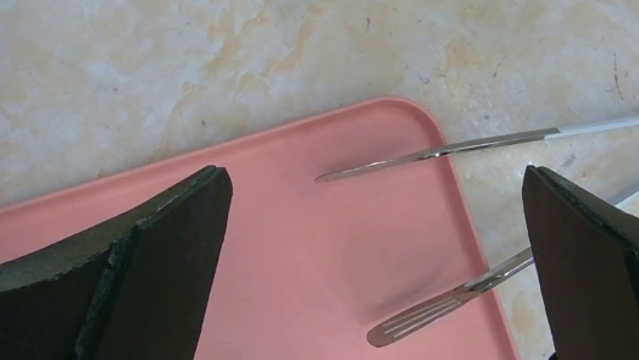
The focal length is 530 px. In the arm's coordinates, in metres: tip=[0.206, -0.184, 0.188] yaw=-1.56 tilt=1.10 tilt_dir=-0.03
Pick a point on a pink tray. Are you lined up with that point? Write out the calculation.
Pink tray: at (342, 249)
Spot straight below the gripper: (350, 211)
Offset right in the image ≈ -0.004 m
Offset up in the image ≈ -0.023 m
Image right, in the arm's axes = (cos(yaw), sin(yaw)) = (cos(-1.56), sin(-1.56)) = (0.011, -1.000)
Image up, in the arm's axes = (-sin(yaw), cos(yaw)) = (1.000, 0.011)
Move = offset right * image right + offset up * image up = -0.004 * (0.011, -1.000) + (-0.023) * (1.000, 0.011) = (-0.023, 0.004) m
New position = tip + move = (0.206, -0.184) + (-0.023, 0.004) = (0.183, -0.180) m
Distance to move = sqrt((-0.023)^2 + 0.004^2) = 0.023 m
Lined up (within 0.02 m)? 0.023 >= 0.02, so no
